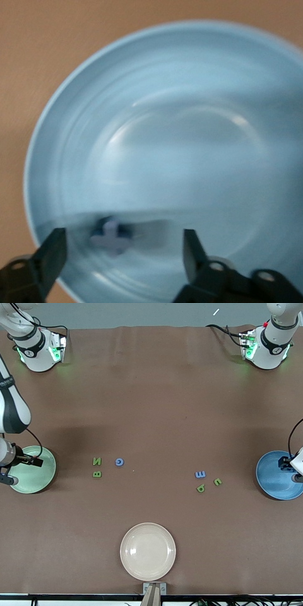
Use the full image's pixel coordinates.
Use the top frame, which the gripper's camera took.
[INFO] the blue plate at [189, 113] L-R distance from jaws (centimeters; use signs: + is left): -4.2
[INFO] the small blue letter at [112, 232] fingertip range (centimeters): 1.2
